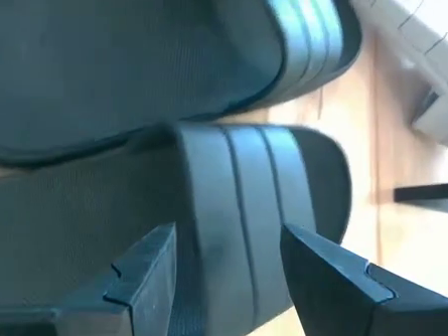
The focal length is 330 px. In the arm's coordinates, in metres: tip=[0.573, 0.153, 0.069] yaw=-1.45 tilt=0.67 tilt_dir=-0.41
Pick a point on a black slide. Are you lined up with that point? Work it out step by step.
Black slide: at (218, 201)
Spot straight below the gripper: (228, 236)
Offset right in the picture ≈ -0.004 m
Offset up in the picture ≈ 0.013 m
Picture right, in the arm's axes = (cos(yaw), sin(yaw)) = (cos(-1.45), sin(-1.45)) = (0.121, -0.993)
Picture up, in the arm's axes = (-sin(yaw), cos(yaw)) = (0.993, 0.121)
Move = offset right × picture right + offset up × picture up = -0.004 × (0.121, -0.993) + 0.013 × (0.993, 0.121) = (0.012, 0.006) m
Goal = tip + move = (0.573, 0.153) + (0.012, 0.006) = (0.585, 0.159) m
Distance to move = √(0.012² + 0.006²) = 0.013 m
Lined up (within 0.02 m)? 0.013 < 0.02, so yes
